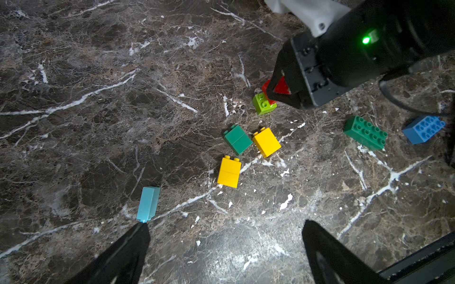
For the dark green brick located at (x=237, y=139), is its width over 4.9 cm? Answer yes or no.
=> no
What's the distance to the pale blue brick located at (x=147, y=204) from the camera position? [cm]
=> 21.4
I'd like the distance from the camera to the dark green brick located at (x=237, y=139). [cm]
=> 26.6
